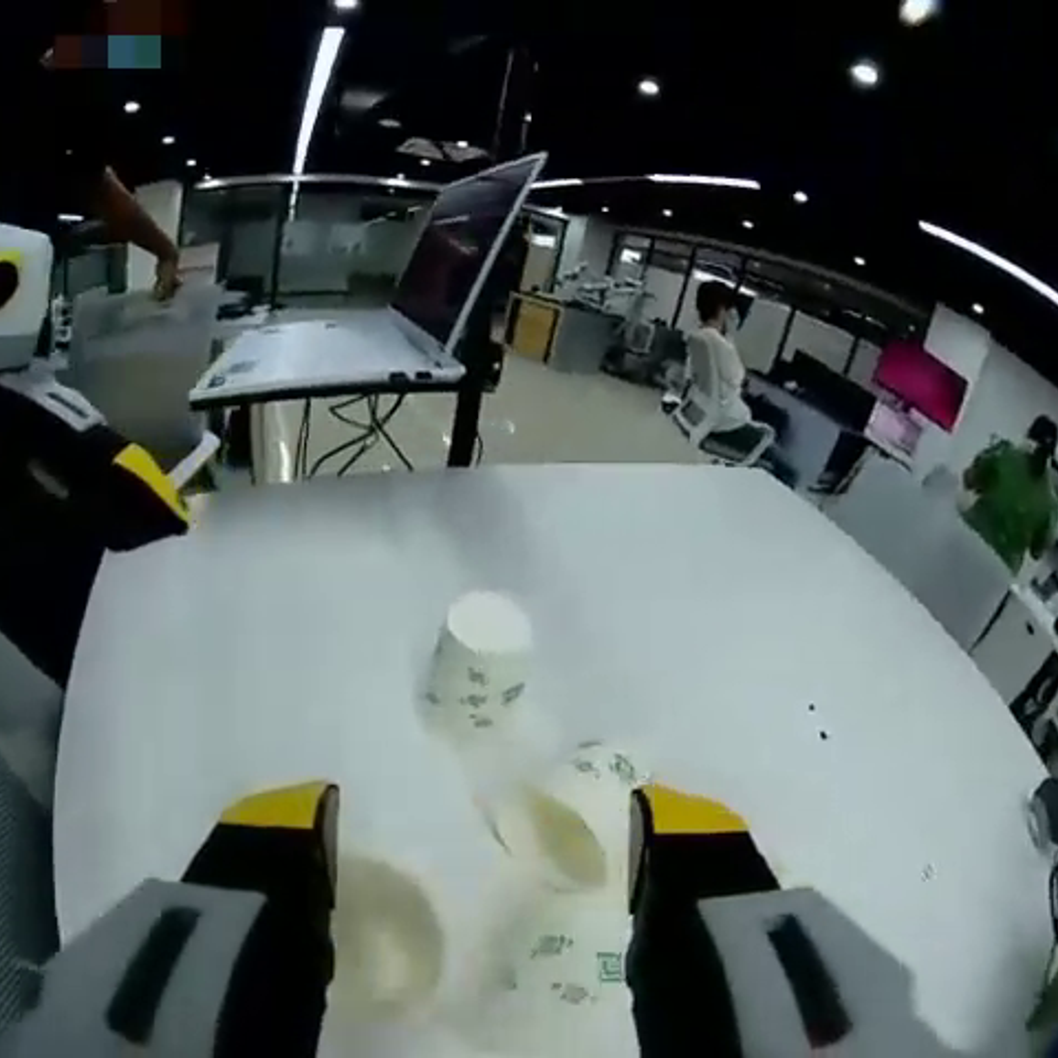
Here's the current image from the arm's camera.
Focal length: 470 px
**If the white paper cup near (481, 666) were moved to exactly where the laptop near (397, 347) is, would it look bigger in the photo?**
no

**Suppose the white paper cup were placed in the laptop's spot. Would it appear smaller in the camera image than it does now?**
yes

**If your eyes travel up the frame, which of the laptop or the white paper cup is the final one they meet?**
the laptop

